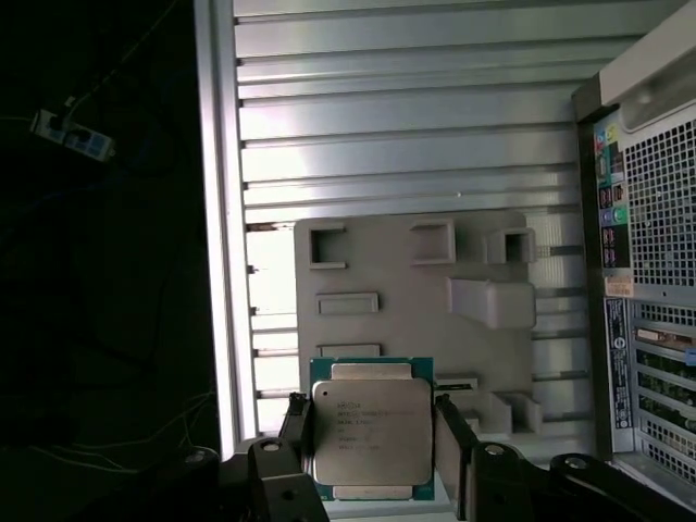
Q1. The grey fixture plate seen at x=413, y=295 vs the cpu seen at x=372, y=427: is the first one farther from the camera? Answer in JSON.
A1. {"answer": true}

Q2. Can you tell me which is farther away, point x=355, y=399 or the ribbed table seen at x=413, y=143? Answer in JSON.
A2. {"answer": "ribbed table seen at x=413, y=143"}

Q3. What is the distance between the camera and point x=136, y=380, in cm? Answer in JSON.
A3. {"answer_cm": 124.4}

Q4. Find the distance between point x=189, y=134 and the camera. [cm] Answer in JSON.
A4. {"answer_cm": 124.3}

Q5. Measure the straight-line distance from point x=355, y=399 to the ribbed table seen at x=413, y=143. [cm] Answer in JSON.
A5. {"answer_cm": 31.2}

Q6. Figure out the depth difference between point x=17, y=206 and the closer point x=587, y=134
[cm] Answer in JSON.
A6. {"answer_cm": 84.9}

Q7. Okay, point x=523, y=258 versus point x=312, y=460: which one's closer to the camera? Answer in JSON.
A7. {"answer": "point x=312, y=460"}

